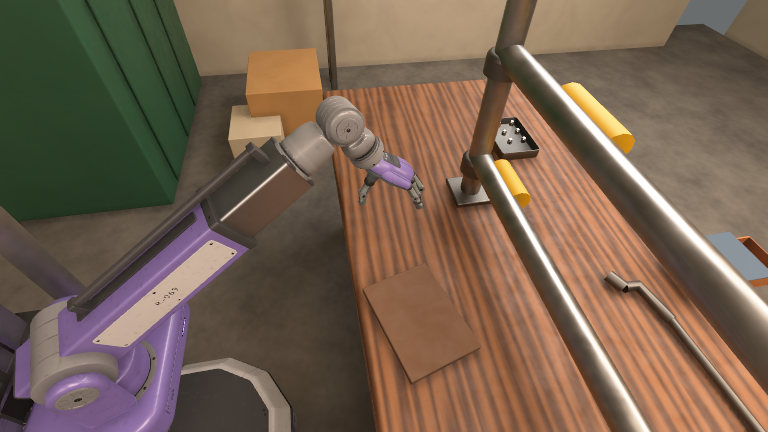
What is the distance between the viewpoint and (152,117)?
2.053 m

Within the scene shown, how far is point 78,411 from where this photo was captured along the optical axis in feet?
2.050

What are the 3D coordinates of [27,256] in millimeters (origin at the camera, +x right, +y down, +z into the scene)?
(-634, 72, 676)

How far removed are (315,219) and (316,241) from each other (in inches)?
6.26

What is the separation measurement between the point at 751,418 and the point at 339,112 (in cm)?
99.7

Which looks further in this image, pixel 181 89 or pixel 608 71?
pixel 608 71

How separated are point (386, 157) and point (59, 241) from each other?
217.0cm

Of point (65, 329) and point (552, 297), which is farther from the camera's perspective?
point (552, 297)

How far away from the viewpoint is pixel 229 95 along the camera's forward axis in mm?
2987

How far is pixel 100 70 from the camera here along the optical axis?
1599mm

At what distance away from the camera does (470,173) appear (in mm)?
1080

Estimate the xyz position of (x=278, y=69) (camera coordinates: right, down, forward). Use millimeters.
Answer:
(-676, -939, 2440)

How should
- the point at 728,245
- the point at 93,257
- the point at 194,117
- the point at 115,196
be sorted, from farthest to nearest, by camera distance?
the point at 194,117, the point at 115,196, the point at 93,257, the point at 728,245

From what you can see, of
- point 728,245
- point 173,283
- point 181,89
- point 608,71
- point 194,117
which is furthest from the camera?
point 608,71

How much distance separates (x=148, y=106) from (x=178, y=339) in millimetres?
1665

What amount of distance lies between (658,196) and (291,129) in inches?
88.43

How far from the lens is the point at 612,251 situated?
1058 mm

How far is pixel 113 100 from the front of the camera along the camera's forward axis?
5.550 ft

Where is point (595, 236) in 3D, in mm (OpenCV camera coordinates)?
(607, 59, 1092)

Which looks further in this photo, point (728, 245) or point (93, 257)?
point (93, 257)

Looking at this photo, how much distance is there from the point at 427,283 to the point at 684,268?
22.10 inches

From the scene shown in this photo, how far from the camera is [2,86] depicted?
1562 mm

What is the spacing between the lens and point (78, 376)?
0.592 metres
